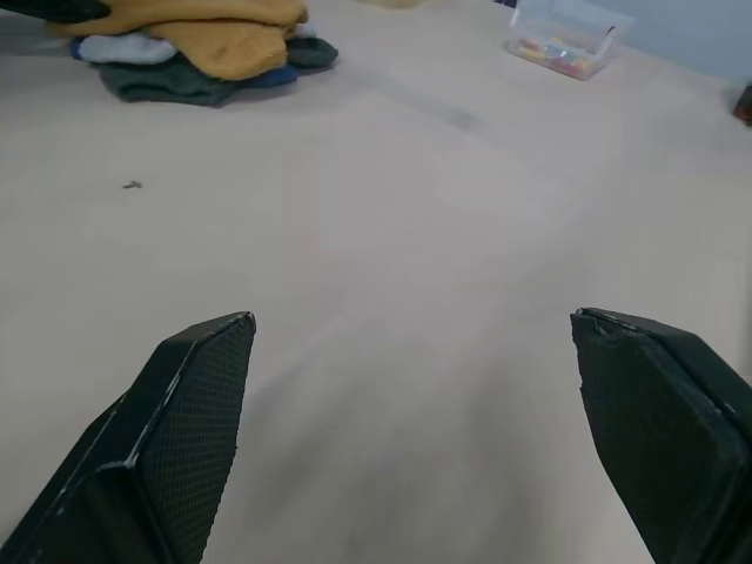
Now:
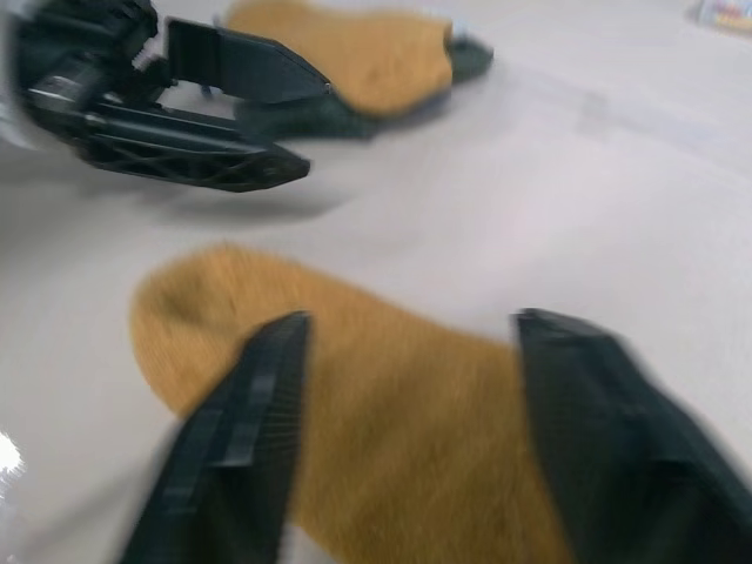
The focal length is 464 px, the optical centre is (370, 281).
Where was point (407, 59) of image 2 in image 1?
[252, 40]
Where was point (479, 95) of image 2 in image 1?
[322, 82]
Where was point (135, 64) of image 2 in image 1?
out of view
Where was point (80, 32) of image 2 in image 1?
out of view
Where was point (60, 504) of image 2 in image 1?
out of view
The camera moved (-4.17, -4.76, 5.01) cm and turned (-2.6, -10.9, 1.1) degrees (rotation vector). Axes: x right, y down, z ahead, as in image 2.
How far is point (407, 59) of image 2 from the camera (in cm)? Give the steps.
Match in image 1: (252, 40)
Lens distortion: small
Without the rotation = (252, 40) rotated by (2.6, 10.9, -1.1) degrees = (336, 22)
Disparity in x = 336 - 407 = -71 px
Pixels from centre = 336 - 370 = -34 px
Depth = (focal length * move right - pixels from centre * move ahead) / disparity = (464 * (-4.17) - (-34) * 5.01) / (-71) = (-1934.88 - (-170.34)) / (-71) = -1764.54 / (-71) = 24.9 cm
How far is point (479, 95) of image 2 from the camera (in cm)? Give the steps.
Match in image 1: (322, 82)
Lens distortion: small
Without the rotation = (322, 82) rotated by (2.6, 10.9, -1.1) degrees = (406, 57)
Disparity in x = 406 - 479 = -73 px
Pixels from centre = 406 - 370 = 36 px
Depth = (focal length * move right - pixels from centre * move ahead) / disparity = (464 * (-4.17) - 36 * 5.01) / (-73) = (-1934.88 - 180.36) / (-73) = -2115.24 / (-73) = 29.0 cm
